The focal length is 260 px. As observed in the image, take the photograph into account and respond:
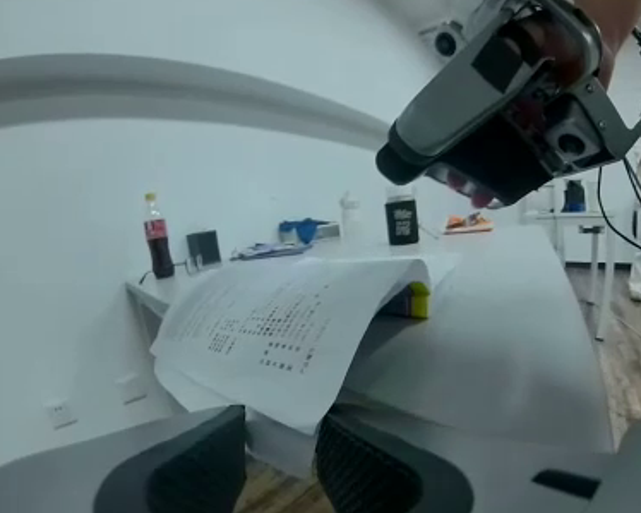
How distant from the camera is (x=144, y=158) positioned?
779 millimetres

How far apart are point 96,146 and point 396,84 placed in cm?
219.2

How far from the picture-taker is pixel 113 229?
699 millimetres

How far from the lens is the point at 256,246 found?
1061mm

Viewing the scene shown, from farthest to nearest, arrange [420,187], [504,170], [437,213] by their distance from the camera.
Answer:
1. [437,213]
2. [420,187]
3. [504,170]

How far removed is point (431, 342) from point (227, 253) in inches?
38.51

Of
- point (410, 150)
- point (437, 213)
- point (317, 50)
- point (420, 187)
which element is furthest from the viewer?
point (437, 213)

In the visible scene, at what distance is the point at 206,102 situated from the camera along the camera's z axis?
3.144 feet

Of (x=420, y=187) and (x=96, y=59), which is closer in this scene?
(x=96, y=59)

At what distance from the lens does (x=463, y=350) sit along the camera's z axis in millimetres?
147

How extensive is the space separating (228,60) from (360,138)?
112.2 cm

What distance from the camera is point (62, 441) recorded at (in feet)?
1.593

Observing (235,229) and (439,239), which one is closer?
(439,239)

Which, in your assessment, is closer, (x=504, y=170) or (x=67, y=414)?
(x=504, y=170)

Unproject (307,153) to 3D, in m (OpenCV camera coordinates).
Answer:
(-0.059, -0.568, 1.394)

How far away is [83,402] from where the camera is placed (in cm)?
56.9

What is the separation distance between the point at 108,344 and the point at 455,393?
97.6 cm

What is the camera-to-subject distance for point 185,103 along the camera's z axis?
892mm

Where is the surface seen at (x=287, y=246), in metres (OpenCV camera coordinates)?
(-0.134, -0.043, 1.047)

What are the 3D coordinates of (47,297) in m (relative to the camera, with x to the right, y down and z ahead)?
(-0.833, 0.114, 0.526)

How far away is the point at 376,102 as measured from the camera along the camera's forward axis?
169.0 cm

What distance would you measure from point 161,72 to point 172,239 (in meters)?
0.637

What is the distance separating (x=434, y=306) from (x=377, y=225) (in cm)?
174.0
